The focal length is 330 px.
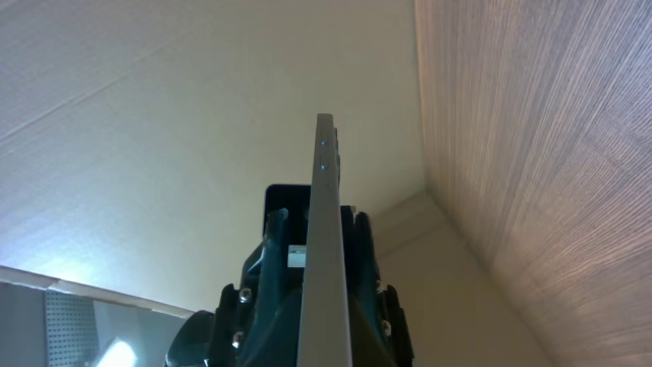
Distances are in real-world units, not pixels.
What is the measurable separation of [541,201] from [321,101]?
13.36 inches

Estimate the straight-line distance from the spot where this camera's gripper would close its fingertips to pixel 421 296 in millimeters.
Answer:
842

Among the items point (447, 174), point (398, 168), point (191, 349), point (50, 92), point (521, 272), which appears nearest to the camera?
point (191, 349)

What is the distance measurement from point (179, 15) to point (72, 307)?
4.787 feet

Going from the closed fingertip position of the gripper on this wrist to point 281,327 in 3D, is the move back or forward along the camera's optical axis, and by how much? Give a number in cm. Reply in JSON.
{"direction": "back", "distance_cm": 2.6}

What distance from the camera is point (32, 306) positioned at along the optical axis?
1.216 m

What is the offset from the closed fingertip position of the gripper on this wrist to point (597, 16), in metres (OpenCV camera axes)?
(0.192, -0.150, 0.134)

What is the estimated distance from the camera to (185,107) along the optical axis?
0.434 m

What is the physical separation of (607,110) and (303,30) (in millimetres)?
327

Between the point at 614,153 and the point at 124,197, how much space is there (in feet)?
1.984

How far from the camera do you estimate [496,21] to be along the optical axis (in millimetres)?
326

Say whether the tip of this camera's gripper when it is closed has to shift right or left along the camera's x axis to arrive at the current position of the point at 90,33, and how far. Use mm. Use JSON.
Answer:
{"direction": "left", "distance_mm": 232}

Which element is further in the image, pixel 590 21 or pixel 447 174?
pixel 447 174

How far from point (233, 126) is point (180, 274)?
0.457m

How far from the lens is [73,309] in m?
1.317

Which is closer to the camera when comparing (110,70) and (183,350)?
(183,350)

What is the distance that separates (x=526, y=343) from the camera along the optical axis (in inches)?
29.34

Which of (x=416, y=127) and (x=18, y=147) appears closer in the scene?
(x=18, y=147)

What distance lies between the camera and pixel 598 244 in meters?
0.359

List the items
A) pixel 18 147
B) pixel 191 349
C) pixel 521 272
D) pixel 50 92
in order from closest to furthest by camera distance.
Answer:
pixel 191 349 → pixel 50 92 → pixel 18 147 → pixel 521 272

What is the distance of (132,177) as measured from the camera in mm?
489

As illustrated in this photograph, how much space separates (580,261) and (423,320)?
1.614 ft

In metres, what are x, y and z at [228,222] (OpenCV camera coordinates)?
(-0.195, 0.084, 0.685)

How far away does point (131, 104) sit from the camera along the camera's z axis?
1.313 ft

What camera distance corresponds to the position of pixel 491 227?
2.104 ft

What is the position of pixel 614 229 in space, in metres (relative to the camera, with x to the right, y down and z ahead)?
(0.289, 0.047, 0.324)

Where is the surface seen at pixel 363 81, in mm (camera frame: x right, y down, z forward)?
(65, -163, 533)
